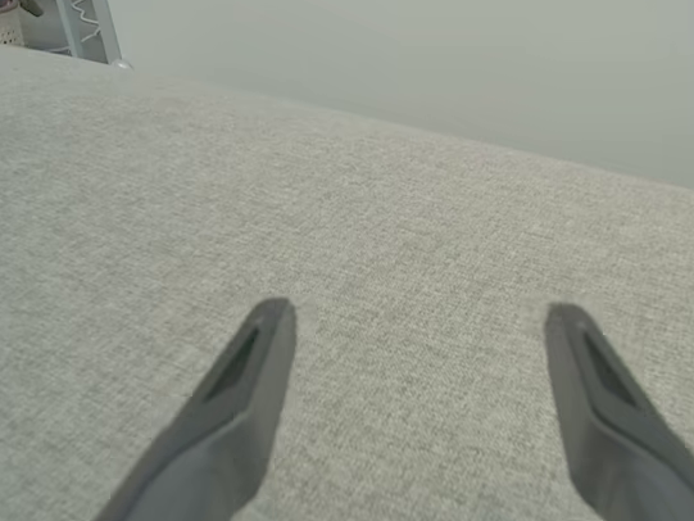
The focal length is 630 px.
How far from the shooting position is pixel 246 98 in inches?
14.24

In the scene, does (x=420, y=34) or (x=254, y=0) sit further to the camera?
(x=254, y=0)

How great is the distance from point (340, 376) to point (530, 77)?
39.8 centimetres

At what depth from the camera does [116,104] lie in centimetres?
33.5

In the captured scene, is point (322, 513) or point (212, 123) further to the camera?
point (212, 123)

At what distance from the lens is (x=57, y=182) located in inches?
10.07

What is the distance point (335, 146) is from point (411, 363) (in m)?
0.146

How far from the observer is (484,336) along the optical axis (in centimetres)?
17.5

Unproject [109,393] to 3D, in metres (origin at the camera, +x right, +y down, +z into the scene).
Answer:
(-0.059, 0.033, 0.162)

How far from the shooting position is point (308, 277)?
20.0 cm

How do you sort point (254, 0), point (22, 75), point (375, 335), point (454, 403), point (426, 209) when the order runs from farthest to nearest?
point (254, 0)
point (22, 75)
point (426, 209)
point (375, 335)
point (454, 403)

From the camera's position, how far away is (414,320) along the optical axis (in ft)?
0.595

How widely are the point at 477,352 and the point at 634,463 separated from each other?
9.6 centimetres

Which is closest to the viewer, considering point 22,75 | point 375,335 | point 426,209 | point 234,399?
point 234,399

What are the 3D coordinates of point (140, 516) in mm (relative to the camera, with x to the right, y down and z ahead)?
(-22, 27, 69)

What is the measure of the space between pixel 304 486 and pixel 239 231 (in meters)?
0.107

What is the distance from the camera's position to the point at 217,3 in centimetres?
63.8

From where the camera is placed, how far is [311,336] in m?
0.177

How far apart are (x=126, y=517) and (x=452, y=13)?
1.634ft

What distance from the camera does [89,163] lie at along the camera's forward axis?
0.270 metres

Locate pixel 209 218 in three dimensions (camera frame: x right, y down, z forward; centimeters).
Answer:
(-4.9, -1.5, 23.1)

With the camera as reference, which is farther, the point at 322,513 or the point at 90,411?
the point at 90,411

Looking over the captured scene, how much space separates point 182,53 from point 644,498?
715 mm
